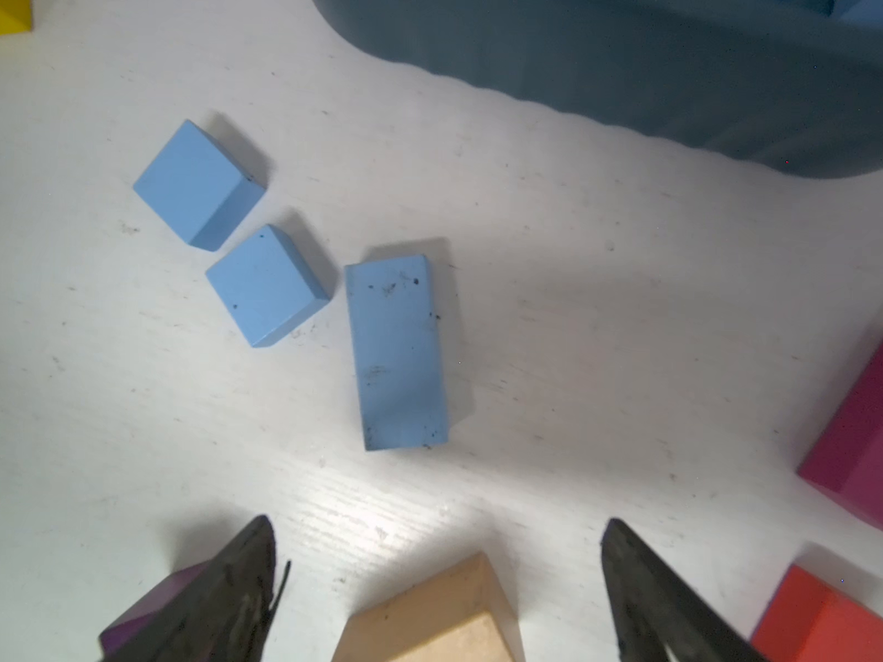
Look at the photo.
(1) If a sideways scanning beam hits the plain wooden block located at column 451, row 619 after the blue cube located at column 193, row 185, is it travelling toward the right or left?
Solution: right
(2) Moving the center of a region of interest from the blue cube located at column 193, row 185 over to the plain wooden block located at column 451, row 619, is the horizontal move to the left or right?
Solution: right
